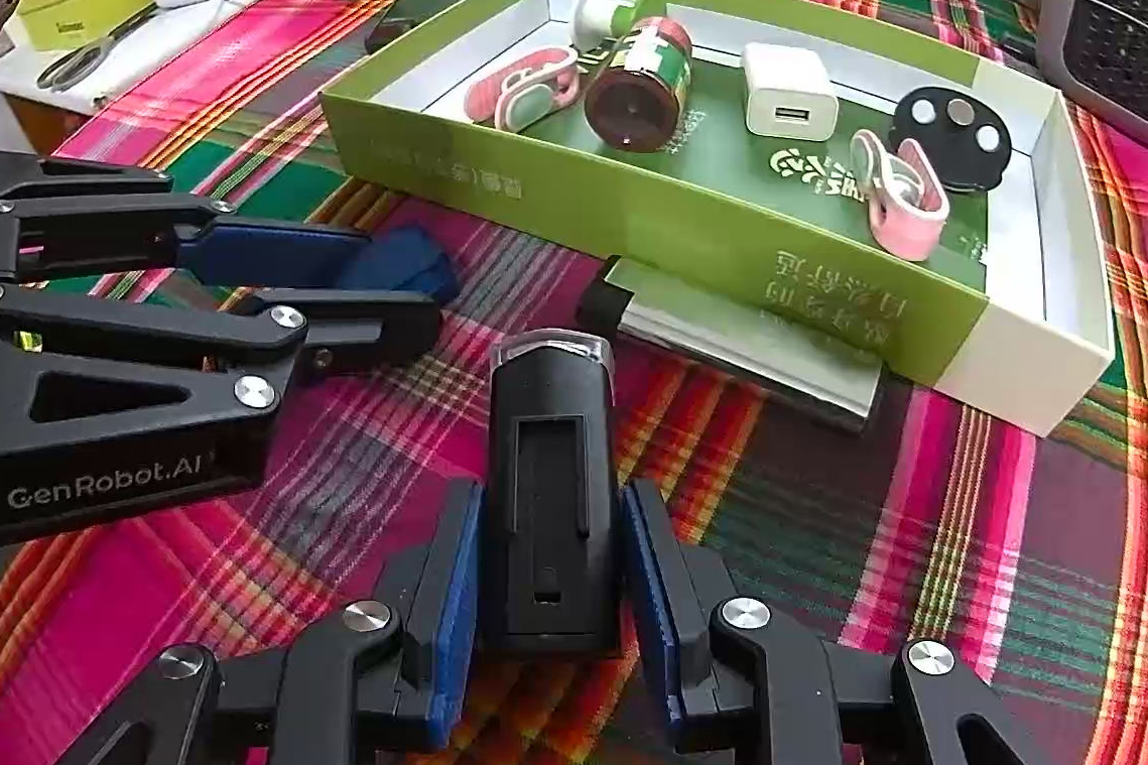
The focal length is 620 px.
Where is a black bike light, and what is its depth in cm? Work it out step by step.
Pixel: (547, 482)
Edges: (486, 492), (618, 492)
Apparent span = 618 - 486 = 132 px
Real span ≈ 2.4 cm
Depth = focal length × real span / apparent span = 620 × 2.4 / 132 = 11.3 cm
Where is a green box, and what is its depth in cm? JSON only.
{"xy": [651, 230], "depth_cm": 15.1}
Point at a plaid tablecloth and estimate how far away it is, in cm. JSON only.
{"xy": [1004, 532], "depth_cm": 11.2}
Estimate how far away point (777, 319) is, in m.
0.147
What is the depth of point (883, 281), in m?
0.123
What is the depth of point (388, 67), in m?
0.206
